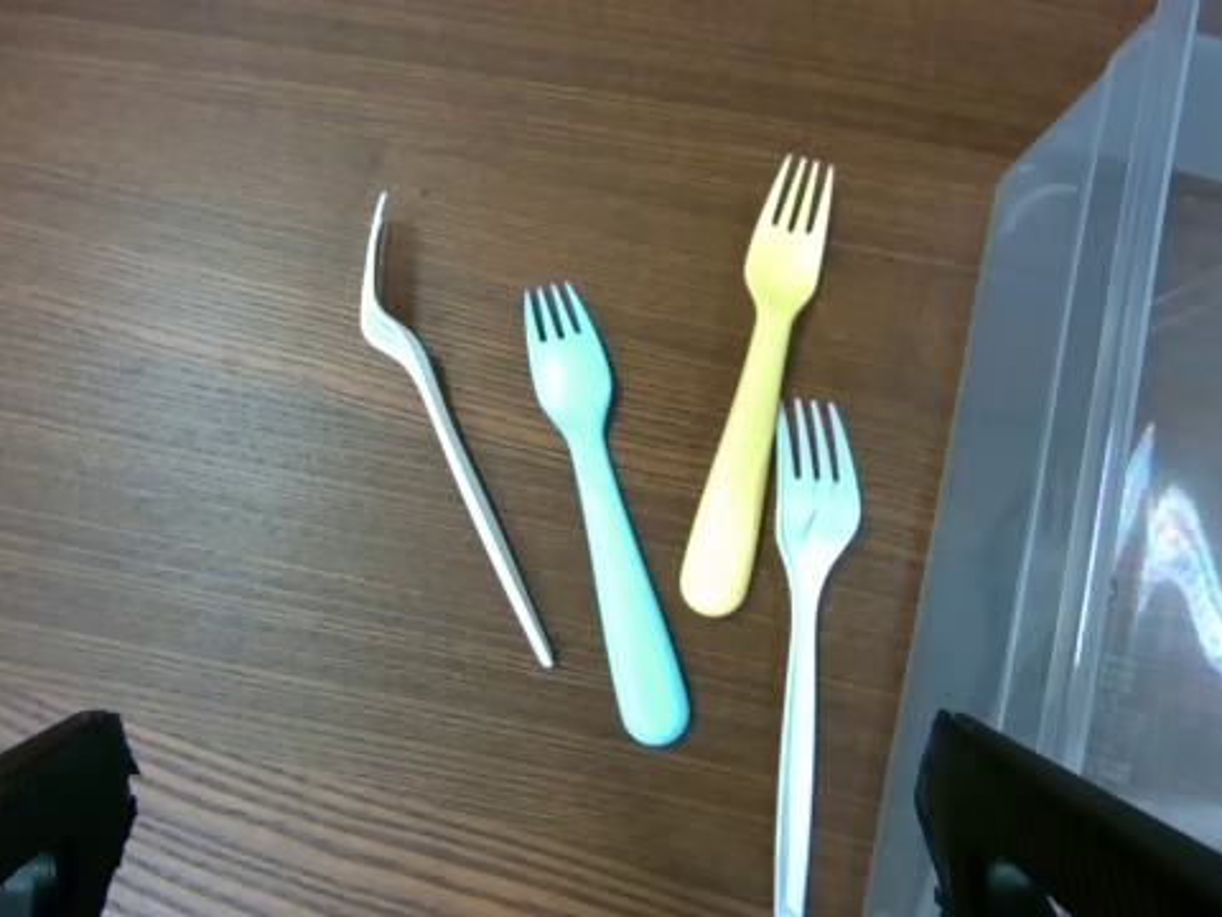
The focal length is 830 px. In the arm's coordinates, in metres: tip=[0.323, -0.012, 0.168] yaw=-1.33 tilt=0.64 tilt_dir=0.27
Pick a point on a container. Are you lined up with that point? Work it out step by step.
Container: pixel (1129, 607)
Spot straight below the gripper: (535, 664)
Error right in the picture ~ 0.195 m
Error up in the picture ~ 0.020 m
Picture right, in the arm's axes = (cos(yaw), sin(yaw)) = (cos(-1.33), sin(-1.33)) = (0.238, -0.971)
Picture up, in the arm's axes = (-sin(yaw), cos(yaw)) = (0.971, 0.238)
Move = error right * picture right + error up * picture up = 0.195 * (0.238, -0.971) + 0.020 * (0.971, 0.238) = (0.066, -0.185) m
New position = tip + move = (0.323, -0.012) + (0.066, -0.185) = (0.389, -0.197) m
Length of the move = sqrt(0.066**2 + (-0.185)**2) = 0.196 m
Lined up (within 0.02 m)? 0.196 >= 0.02, so no
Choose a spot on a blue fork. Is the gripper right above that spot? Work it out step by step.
Blue fork: pixel (563, 342)
Spot straight below the gripper: (535, 664)
Error right in the picture ~ 0.008 m
Error up in the picture ~ 0.105 m
Picture right, in the arm's axes = (cos(yaw), sin(yaw)) = (cos(-1.33), sin(-1.33)) = (0.238, -0.971)
Picture up, in the arm's axes = (-sin(yaw), cos(yaw)) = (0.971, 0.238)
Move = error right * picture right + error up * picture up = 0.008 * (0.238, -0.971) + 0.105 * (0.971, 0.238) = (0.104, 0.017) m
New position = tip + move = (0.323, -0.012) + (0.104, 0.017) = (0.427, 0.005) m
Length of the move = sqrt(0.104**2 + 0.017**2) = 0.105 m
Lined up (within 0.02 m)? 0.105 >= 0.02, so no
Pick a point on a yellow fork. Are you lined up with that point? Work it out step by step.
Yellow fork: pixel (790, 238)
Spot straight below the gripper: (535, 664)
Error right in the picture ~ 0.087 m
Error up in the picture ~ 0.145 m
Picture right, in the arm's axes = (cos(yaw), sin(yaw)) = (cos(-1.33), sin(-1.33)) = (0.238, -0.971)
Picture up, in the arm's axes = (-sin(yaw), cos(yaw)) = (0.971, 0.238)
Move = error right * picture right + error up * picture up = 0.087 * (0.238, -0.971) + 0.145 * (0.971, 0.238) = (0.162, -0.050) m
New position = tip + move = (0.323, -0.012) + (0.162, -0.050) = (0.485, -0.062) m
Length of the move = sqrt(0.162**2 + (-0.050)**2) = 0.170 m
Lined up (within 0.02 m)? 0.170 >= 0.02, so no
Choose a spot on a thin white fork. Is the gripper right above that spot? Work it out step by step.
Thin white fork: pixel (818, 492)
Spot straight below the gripper: (535, 664)
Error right in the picture ~ 0.091 m
Error up in the picture ~ 0.055 m
Picture right, in the arm's axes = (cos(yaw), sin(yaw)) = (cos(-1.33), sin(-1.33)) = (0.238, -0.971)
Picture up, in the arm's axes = (-sin(yaw), cos(yaw)) = (0.971, 0.238)
Move = error right * picture right + error up * picture up = 0.091 * (0.238, -0.971) + 0.055 * (0.971, 0.238) = (0.075, -0.075) m
New position = tip + move = (0.323, -0.012) + (0.075, -0.075) = (0.398, -0.087) m
Length of the move = sqrt(0.075**2 + (-0.075)**2) = 0.106 m
Lined up (within 0.02 m)? 0.106 >= 0.02, so no
